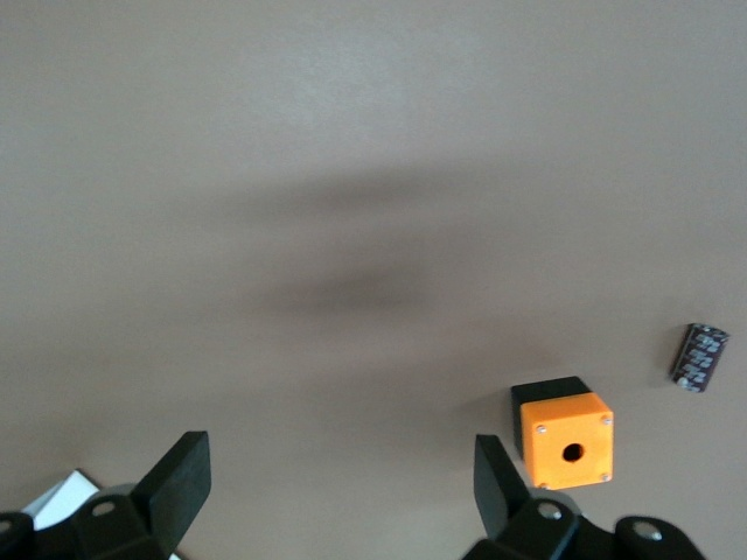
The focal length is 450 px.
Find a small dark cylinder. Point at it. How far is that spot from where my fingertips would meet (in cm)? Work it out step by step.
Where the fingertips would meet: pixel (346, 446), depth: about 16.4 cm
Small dark cylinder: pixel (697, 355), depth: about 42.7 cm
Forward = object depth - fingertip depth = 42.7 - 16.4 = 26.3 cm
Right of the fingertips: about 31.7 cm
Down from the fingertips: about 1.0 cm
Distance = sqrt(forward^2 + right^2 + down^2) = sqrt(26.3^2 + 31.7^2 + 1.0^2) = 41.2 cm
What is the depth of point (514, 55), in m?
0.358
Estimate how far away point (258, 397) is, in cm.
44.6
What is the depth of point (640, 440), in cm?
48.2
